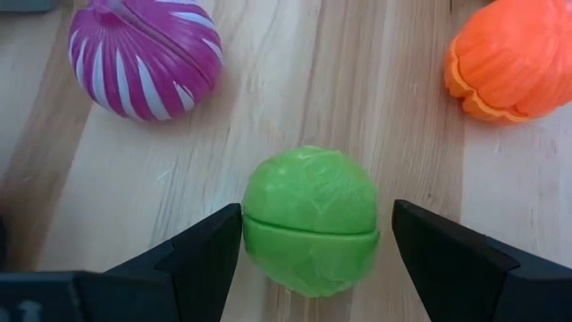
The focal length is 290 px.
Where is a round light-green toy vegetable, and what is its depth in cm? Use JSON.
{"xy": [310, 219], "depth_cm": 8.8}
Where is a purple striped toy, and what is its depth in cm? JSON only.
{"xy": [147, 55], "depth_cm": 9.5}
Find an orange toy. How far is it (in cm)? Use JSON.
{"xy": [514, 57], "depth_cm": 10.8}
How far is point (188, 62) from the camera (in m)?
0.102
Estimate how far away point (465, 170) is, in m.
0.129
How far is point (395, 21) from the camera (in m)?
0.145
